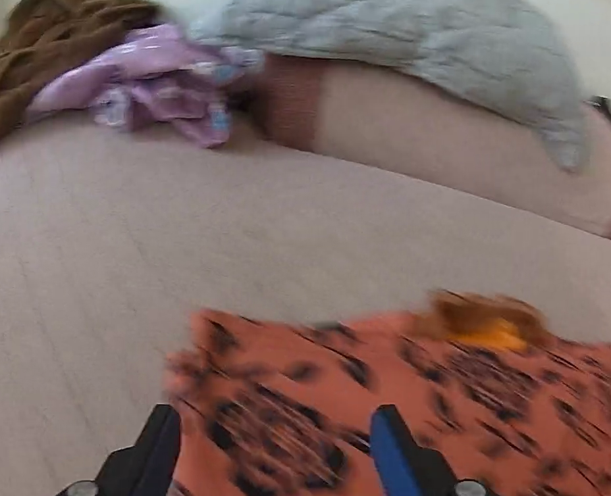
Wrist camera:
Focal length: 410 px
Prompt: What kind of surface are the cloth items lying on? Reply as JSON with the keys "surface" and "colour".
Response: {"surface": "soft, fabric-covered furniture", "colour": "beige"}

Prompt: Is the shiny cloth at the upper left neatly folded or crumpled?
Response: It is crumpled into a loose heap.

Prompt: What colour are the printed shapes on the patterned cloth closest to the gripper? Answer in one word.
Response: Black

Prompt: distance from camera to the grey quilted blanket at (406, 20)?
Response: 47.0 centimetres

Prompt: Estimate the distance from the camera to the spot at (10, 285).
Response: 26.4 centimetres

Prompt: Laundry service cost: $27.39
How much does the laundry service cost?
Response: It costs $27.39

